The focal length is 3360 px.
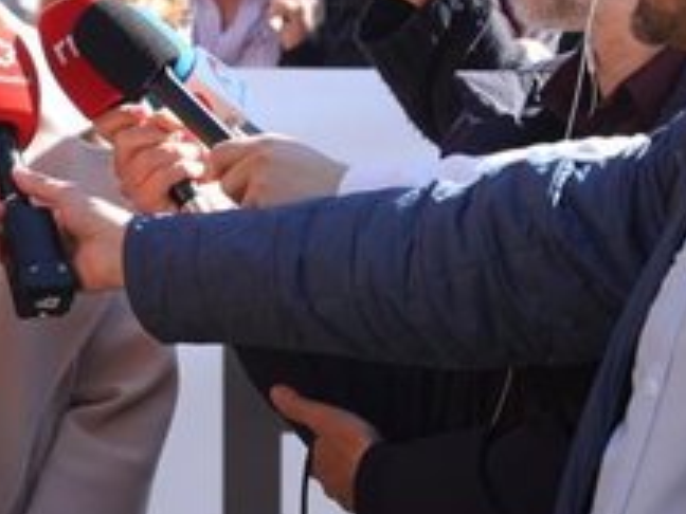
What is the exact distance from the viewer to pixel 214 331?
388 cm

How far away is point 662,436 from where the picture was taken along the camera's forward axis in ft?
11.2

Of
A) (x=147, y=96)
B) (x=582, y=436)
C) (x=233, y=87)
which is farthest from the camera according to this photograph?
(x=233, y=87)

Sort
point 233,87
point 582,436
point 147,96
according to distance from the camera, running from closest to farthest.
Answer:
point 582,436
point 147,96
point 233,87

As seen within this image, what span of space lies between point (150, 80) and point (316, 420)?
526 mm

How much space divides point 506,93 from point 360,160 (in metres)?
1.08

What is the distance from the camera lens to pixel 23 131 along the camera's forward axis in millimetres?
4325

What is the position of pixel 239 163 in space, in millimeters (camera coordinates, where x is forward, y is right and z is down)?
(4164, -127, -116)

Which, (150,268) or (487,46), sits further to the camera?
(487,46)

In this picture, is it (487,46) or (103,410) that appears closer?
(103,410)

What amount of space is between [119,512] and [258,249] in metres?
0.74

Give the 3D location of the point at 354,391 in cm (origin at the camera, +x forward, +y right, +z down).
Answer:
(448, 1, 18)

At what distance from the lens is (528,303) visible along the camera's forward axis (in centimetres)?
385

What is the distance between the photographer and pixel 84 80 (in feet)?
14.0

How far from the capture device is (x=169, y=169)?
4.15 metres

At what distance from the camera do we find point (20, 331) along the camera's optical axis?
452 cm

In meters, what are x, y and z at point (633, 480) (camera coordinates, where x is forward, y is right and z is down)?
(3.45, 0.29, 0.23)

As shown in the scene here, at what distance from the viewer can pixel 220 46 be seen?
8.33 meters

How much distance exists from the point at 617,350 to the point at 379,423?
97cm

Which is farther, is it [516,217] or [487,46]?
[487,46]

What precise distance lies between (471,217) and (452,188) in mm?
73

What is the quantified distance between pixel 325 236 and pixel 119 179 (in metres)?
0.46

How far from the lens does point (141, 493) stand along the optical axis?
179 inches
